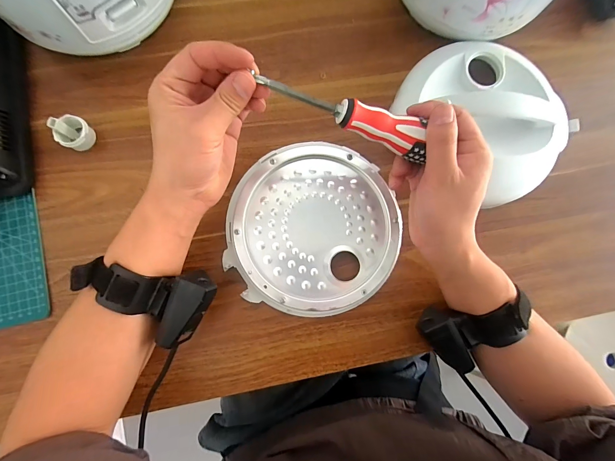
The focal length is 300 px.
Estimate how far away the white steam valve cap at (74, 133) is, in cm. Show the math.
Endpoints: (46, 123), (96, 140)
Actual size: about 6.0 cm
Size in the image = sqrt((96 - 46)^2 + (140 - 123)^2) = 53 px
Distance from the camera = focal length * actual size / size in the image = 300 * 6.0 / 53 = 34.0 cm
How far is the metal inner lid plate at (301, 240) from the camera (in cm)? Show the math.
Endpoints: (225, 229), (402, 229)
Actual size: about 20.3 cm
Size in the image = 402 - 225 = 177 px
Distance from the camera = focal length * actual size / size in the image = 300 * 20.3 / 177 = 34.4 cm
